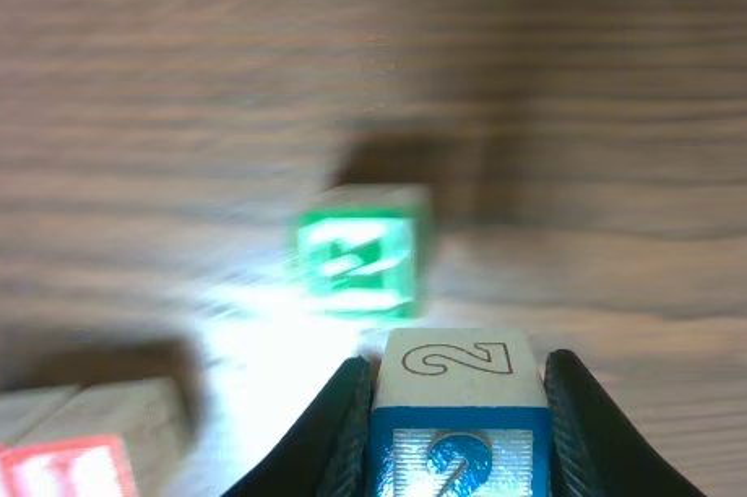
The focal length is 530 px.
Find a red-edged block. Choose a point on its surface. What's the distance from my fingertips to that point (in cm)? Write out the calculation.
Where the fingertips would meet: at (448, 396), depth ≈ 9.5 cm
Red-edged block: at (77, 466), depth ≈ 13.9 cm
Forward = object depth − fingertip depth = 13.9 − 9.5 = 4.4 cm
Right of the fingertips ≈ -9.9 cm
Down from the fingertips ≈ 3.5 cm
Total distance = √(forward² + right² + down²) = √(4.4² + (-9.9)² + 3.5²) = 11.4 cm
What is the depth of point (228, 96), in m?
0.15
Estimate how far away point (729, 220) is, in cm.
15.9
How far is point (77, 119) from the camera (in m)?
0.15
